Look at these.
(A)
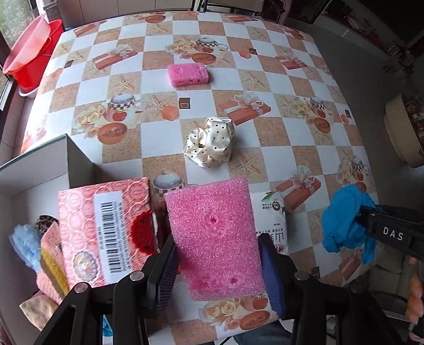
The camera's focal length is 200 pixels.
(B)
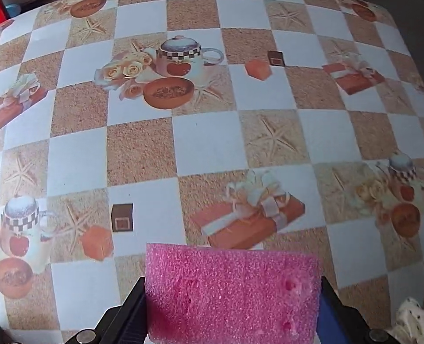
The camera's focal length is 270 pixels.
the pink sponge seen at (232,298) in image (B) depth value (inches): 3.7
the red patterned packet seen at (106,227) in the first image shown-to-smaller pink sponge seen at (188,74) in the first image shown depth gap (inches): 8.3
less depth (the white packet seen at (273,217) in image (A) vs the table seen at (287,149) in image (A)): white packet
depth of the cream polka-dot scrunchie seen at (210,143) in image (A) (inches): 10.5
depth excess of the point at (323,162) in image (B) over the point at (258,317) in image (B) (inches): 6.8
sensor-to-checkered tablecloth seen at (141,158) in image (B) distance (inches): 9.8
